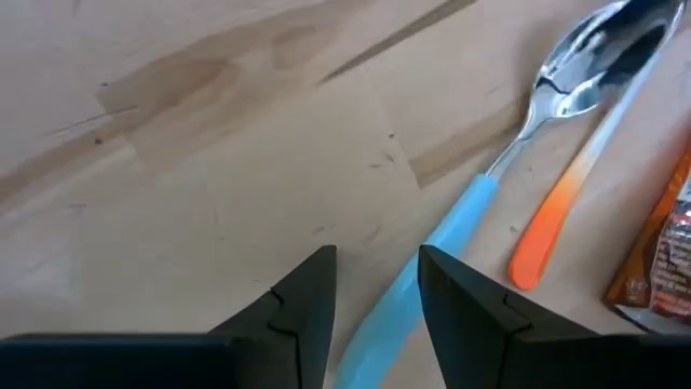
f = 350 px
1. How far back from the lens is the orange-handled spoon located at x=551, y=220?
12.9 cm
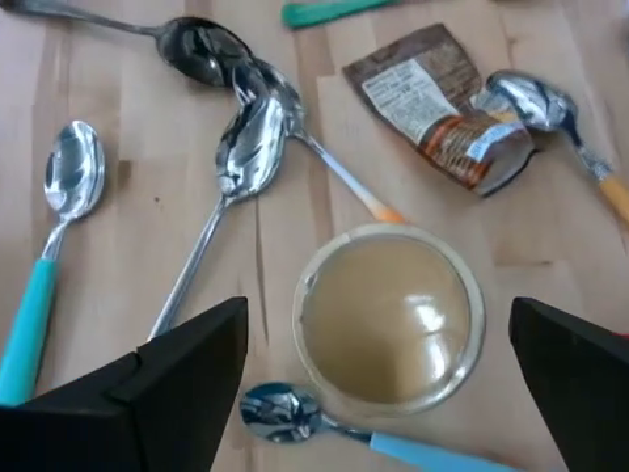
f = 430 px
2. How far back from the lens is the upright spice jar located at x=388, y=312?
12.6 cm
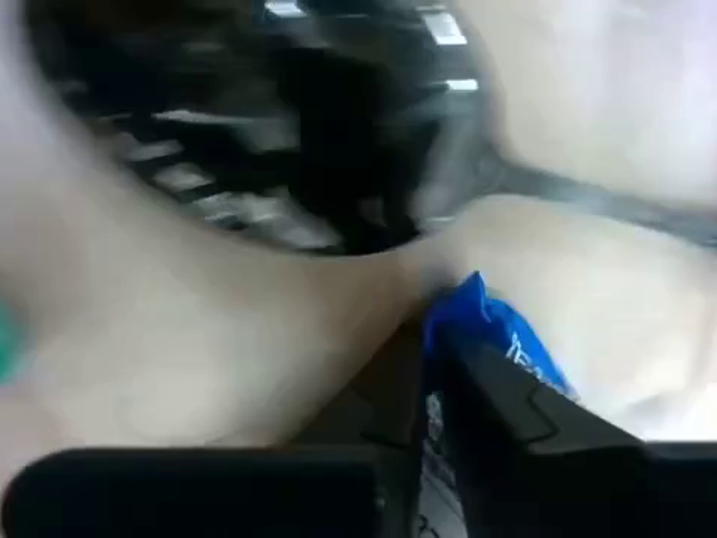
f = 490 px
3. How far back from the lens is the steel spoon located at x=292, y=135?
7.3 cm
